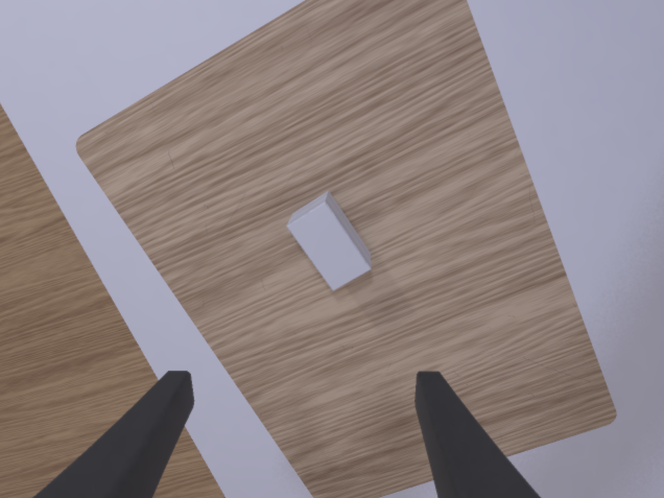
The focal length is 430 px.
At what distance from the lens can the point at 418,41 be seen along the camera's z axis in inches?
10.39

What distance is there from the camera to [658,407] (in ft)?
1.133

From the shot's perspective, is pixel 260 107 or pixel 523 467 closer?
pixel 260 107

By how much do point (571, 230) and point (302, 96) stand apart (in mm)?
204

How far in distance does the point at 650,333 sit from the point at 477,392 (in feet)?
0.439

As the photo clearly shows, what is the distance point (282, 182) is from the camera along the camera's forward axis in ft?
0.982

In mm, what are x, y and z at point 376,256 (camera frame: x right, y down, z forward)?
(32, 5, 314)

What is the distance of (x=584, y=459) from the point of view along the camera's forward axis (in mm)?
368

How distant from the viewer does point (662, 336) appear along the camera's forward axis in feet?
1.061

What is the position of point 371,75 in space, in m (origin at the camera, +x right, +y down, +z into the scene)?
(0.025, -0.109, 0.272)

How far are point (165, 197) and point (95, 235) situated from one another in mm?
64

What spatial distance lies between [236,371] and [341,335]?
0.094m

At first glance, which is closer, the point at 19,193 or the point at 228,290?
the point at 228,290

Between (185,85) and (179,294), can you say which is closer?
(185,85)

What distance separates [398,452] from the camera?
0.377m

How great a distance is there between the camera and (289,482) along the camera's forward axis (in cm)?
39.7

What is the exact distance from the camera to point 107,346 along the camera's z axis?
131.8cm
